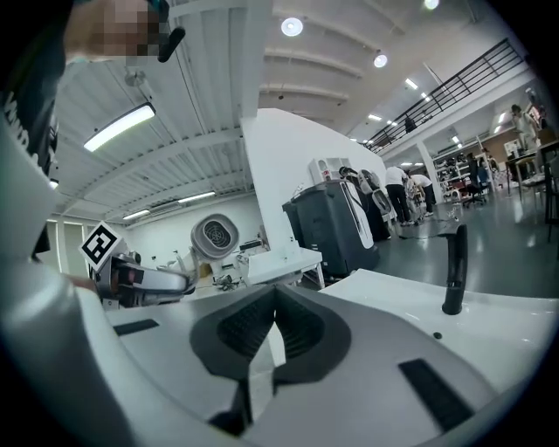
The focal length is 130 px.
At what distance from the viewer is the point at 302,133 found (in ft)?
9.20

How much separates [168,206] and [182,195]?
754mm

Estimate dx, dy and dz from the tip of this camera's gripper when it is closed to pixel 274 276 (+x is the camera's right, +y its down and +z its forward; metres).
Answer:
(-0.015, 0.275, 0.625)

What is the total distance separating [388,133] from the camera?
4.31m

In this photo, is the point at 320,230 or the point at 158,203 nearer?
the point at 320,230

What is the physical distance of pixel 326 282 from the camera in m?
1.22

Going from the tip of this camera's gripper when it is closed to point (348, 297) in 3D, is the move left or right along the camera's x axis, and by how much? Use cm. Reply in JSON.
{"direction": "right", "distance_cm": 22.0}

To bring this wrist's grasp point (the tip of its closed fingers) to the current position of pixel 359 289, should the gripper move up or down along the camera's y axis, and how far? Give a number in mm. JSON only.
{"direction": "down", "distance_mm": 170}

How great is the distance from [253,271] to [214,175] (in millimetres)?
3422

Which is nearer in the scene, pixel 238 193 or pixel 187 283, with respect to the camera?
pixel 187 283

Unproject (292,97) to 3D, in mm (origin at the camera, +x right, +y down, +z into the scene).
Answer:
(601, -5353, 4510)

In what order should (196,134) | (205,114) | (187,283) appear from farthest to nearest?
(196,134), (205,114), (187,283)

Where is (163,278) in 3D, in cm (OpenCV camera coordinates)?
(-16.1, 8.2, 14.2)

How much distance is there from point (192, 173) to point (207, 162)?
0.58m

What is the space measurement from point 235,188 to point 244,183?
0.46 meters

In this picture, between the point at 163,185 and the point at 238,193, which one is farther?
the point at 238,193

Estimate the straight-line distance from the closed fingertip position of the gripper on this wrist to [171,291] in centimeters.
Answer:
15.7

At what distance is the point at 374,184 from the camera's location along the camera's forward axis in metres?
1.94

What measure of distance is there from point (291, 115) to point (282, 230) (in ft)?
10.21

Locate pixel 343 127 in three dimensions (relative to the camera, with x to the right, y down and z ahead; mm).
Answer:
(3704, -5282, 6134)

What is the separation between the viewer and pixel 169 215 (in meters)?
3.90

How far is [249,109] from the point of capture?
1444mm

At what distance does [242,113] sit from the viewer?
1.47 meters

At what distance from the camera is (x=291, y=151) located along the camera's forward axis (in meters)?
2.62

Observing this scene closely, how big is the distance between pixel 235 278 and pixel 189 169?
9.497 feet

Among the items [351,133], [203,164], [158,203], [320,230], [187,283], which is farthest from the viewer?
[351,133]

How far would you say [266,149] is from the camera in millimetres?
1615
